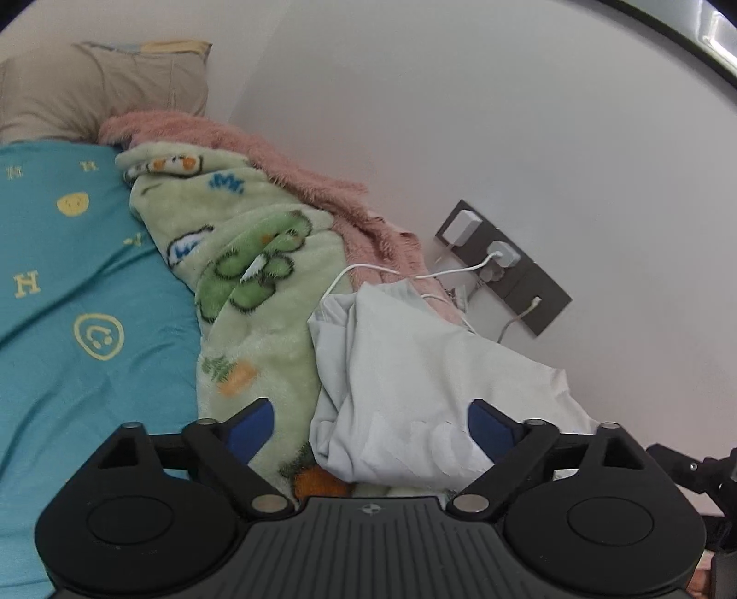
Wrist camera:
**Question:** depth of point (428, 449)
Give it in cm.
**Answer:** 19.0 cm

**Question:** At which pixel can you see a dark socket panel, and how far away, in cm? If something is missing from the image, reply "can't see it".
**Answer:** (507, 267), 51.5 cm

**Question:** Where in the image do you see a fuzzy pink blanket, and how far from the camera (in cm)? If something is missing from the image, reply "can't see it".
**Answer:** (323, 194), 47.6 cm

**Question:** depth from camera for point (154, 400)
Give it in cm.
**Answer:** 30.3 cm

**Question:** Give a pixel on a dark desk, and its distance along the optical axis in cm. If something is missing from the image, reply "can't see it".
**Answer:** can't see it

